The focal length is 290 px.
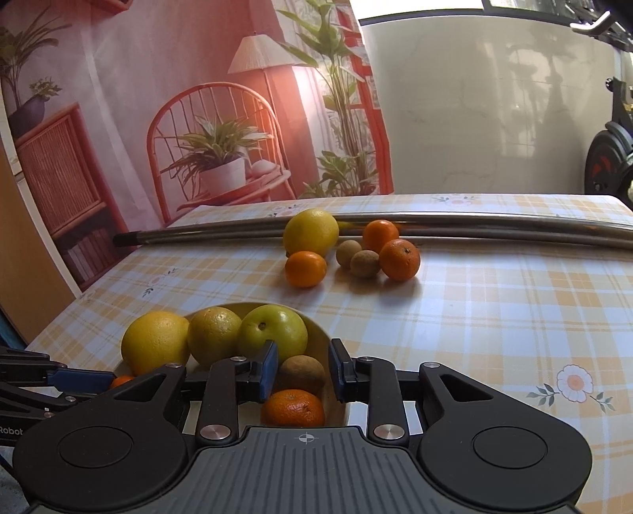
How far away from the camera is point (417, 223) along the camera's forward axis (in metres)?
0.30

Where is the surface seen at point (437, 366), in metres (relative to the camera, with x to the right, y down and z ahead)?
(0.043, 0.029, 0.084)

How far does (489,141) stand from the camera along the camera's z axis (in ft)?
3.35

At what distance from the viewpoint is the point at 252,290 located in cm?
31.0

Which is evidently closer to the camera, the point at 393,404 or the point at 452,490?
the point at 452,490

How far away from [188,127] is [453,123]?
3.512 feet

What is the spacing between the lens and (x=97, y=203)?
610 mm

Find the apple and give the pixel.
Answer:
(275, 332)

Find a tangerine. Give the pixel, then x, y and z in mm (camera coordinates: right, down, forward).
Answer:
(293, 407), at (-5, 67, 142)

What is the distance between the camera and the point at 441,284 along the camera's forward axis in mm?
239

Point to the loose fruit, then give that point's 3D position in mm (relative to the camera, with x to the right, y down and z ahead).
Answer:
(352, 249), at (48, -27, 287)

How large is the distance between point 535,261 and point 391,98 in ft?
3.88

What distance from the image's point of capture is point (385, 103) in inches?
44.03

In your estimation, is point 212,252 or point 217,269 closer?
point 217,269

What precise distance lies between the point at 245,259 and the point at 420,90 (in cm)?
118.0

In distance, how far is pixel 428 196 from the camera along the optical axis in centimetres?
41.5

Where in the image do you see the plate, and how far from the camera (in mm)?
(317, 328), 196 mm

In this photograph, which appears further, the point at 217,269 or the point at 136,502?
the point at 217,269

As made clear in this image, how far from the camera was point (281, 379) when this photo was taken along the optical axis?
0.555 ft

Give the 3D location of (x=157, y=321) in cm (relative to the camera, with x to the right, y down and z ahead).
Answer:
(-11.1, 3.4, 20.4)

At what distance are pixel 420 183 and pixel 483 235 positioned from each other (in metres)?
1.14

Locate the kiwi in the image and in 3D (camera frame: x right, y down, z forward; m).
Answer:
(303, 374), at (0.000, 0.057, 0.167)
